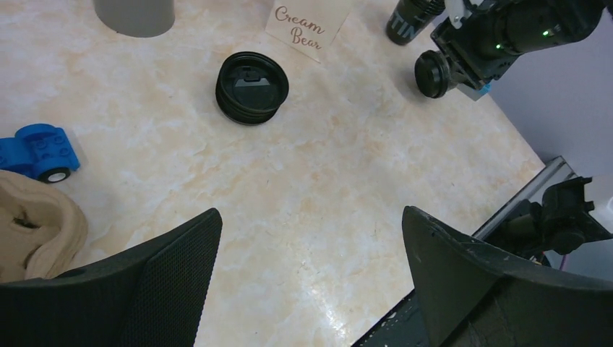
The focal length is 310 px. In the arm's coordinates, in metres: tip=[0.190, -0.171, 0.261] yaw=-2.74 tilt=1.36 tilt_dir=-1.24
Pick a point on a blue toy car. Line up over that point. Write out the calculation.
Blue toy car: pixel (37, 153)
Going straight down, the gripper lands at: (237, 285)
Gap right in the picture ~ -0.225 m
Gap up in the picture ~ 0.113 m
Picture right, in the arm's axes = (cos(yaw), sin(yaw)) = (cos(-2.74), sin(-2.74)) = (-0.920, -0.391)
Picture up, in the arm's axes = (-sin(yaw), cos(yaw)) = (0.391, -0.920)
Move = gap right * picture right + gap up * picture up = -0.225 * (-0.920, -0.391) + 0.113 * (0.391, -0.920) = (0.251, -0.016) m
Goal = tip + move = (0.190, -0.171) + (0.251, -0.016) = (0.441, -0.187) m
Length of the move = sqrt(0.251**2 + (-0.016)**2) = 0.252 m
Lined up before the move (within 0.02 m)? 0.252 >= 0.02, so no
